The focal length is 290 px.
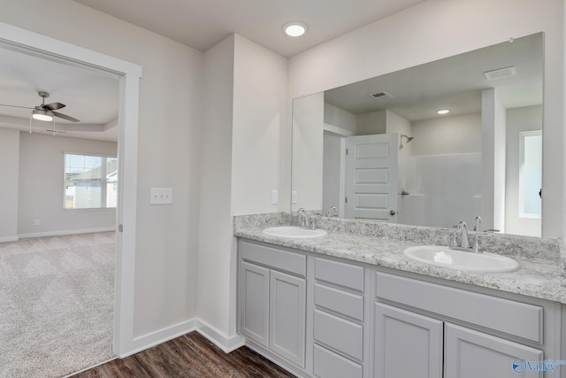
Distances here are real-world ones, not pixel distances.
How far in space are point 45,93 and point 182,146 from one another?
3.08 metres

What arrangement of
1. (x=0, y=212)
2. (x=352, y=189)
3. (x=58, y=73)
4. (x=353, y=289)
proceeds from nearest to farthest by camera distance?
(x=353, y=289)
(x=352, y=189)
(x=58, y=73)
(x=0, y=212)

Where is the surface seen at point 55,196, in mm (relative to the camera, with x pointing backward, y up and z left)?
(-6730, -164, 5269)

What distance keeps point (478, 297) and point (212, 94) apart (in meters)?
2.21

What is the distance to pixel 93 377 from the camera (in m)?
1.82

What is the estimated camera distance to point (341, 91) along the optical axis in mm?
2258

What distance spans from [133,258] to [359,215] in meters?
1.69

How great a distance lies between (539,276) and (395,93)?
134cm

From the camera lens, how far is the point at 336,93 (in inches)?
90.2

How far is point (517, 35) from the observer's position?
1.52m

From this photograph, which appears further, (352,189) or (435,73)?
(352,189)

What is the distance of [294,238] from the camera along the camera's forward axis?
6.15 ft

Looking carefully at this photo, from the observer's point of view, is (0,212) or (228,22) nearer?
(228,22)

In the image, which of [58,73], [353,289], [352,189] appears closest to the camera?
[353,289]

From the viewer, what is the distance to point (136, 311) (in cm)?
214

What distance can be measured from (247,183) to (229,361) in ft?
4.17

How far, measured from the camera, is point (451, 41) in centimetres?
173

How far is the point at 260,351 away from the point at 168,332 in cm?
76

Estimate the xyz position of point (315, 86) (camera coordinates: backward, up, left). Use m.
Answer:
(-2.42, 0.85, -0.27)

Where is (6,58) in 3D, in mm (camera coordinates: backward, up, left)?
(-2916, 1303, 2770)

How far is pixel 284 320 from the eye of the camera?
1902 millimetres

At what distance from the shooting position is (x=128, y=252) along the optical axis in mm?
2078

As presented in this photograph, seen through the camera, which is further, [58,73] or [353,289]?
[58,73]
